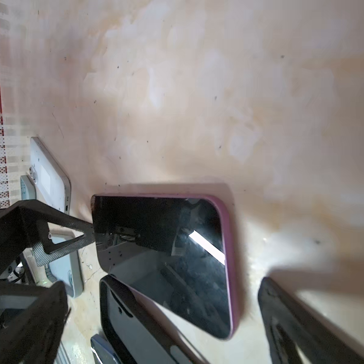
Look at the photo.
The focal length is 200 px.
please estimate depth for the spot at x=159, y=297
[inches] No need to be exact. I'd say 5 inches.
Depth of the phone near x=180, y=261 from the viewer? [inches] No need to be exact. I'd say 5 inches.
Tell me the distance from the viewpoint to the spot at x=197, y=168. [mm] Approximately 116 millimeters.
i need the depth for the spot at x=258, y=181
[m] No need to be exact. The depth is 0.10 meters.
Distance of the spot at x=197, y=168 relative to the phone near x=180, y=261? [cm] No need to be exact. Close to 5 centimeters.
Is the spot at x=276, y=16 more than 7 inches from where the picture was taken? No.
